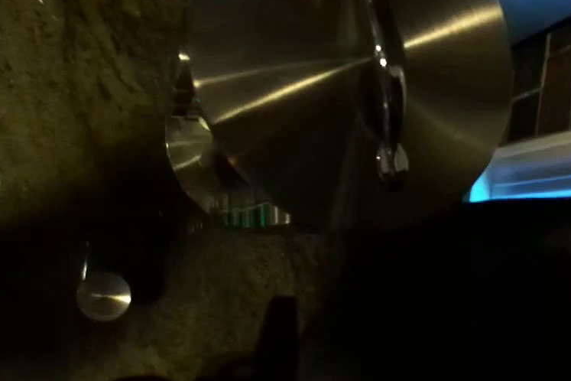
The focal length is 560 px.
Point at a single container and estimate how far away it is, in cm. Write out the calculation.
Position in the image: (104, 295)
Edges: (77, 291), (131, 302)
Apparent span = √((131 − 77)² + (302 − 291)²) = 55 px
Actual span ≈ 4.6 cm
Depth = focal length × actual span / apparent span = 560 × 4.6 / 55 = 46.8 cm
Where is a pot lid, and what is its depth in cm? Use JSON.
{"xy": [305, 113], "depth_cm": 29.0}
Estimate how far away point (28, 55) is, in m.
0.545
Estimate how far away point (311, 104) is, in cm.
29.1
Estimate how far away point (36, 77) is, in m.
0.549
